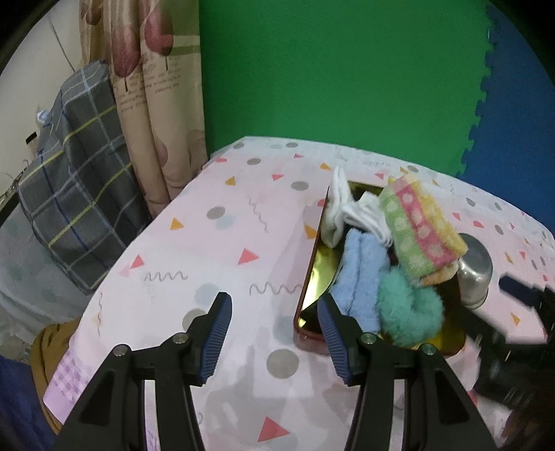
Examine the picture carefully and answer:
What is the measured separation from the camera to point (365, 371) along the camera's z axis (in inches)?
2.40

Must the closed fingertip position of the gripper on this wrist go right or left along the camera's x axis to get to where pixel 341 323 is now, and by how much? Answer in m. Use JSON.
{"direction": "right", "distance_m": 0.032}

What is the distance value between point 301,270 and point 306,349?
9.6cm

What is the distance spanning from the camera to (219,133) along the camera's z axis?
2.018ft

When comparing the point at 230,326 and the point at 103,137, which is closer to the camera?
the point at 230,326

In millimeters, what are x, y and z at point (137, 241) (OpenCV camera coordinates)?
(-229, 4, 307)

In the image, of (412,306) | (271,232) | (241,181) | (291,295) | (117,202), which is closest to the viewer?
(412,306)

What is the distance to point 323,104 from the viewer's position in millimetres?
450

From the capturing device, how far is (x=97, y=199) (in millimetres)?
468

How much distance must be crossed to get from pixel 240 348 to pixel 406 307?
6.45 inches

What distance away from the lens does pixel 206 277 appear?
0.26m

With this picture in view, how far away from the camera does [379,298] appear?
0.537ft

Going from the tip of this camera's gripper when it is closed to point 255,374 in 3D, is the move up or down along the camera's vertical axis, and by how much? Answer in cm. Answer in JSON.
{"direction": "down", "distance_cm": 9.7}

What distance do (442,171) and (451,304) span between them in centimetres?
44.3

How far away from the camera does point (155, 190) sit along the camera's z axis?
1.521 ft

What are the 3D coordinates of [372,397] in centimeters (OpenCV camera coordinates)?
(3.0, 4.8, 4.6)

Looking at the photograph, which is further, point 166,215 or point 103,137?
point 103,137

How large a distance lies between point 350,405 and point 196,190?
0.42 meters

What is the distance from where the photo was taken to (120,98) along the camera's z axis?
292mm

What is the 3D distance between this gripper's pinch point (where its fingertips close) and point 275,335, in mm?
98

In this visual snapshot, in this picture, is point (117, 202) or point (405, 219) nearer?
point (405, 219)

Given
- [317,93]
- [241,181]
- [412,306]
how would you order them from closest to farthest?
[412,306]
[241,181]
[317,93]

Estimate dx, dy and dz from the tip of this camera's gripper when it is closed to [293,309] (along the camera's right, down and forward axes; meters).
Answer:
(0.022, 0.042, 0.092)

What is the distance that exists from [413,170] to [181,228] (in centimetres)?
51.7

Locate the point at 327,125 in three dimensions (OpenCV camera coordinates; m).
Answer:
(0.141, -0.294, 0.483)

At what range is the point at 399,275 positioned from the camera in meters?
0.17

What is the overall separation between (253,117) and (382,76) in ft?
1.22
